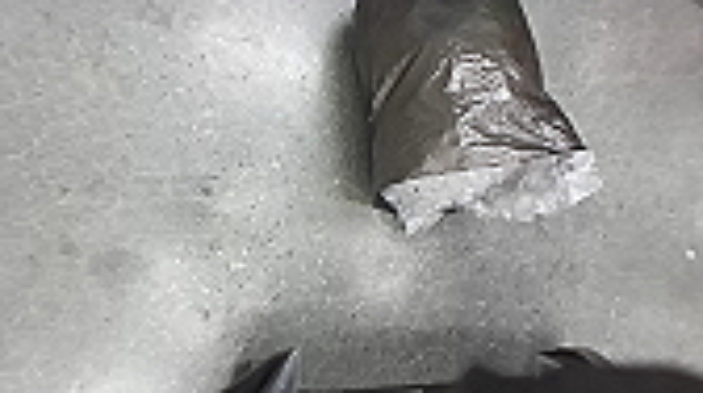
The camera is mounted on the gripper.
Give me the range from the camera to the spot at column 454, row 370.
67.9cm.
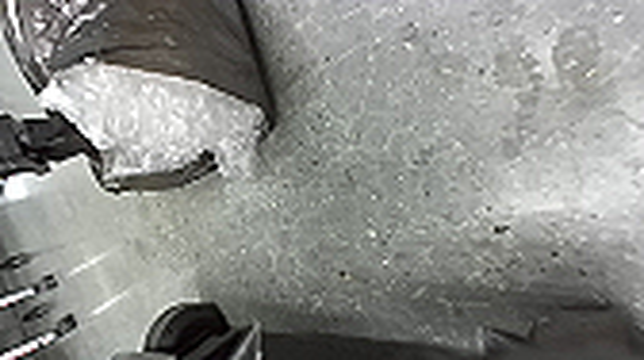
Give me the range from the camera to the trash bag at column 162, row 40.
32.2cm.
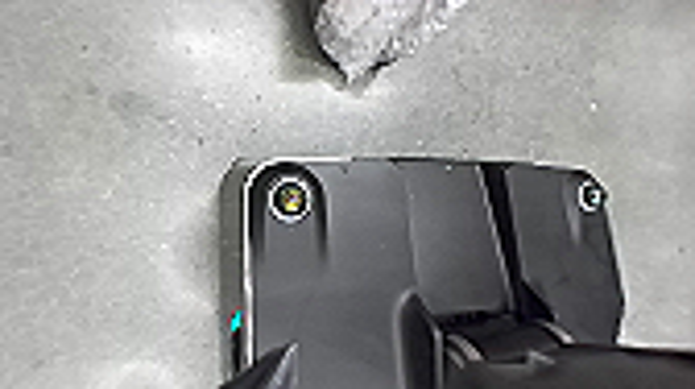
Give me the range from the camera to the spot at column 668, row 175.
125.8cm.
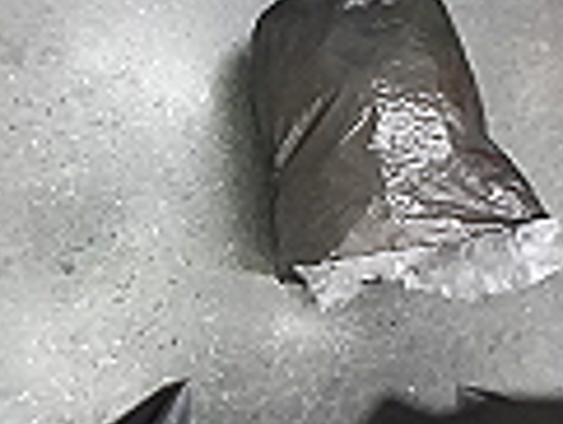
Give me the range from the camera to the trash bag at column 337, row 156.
39.3cm.
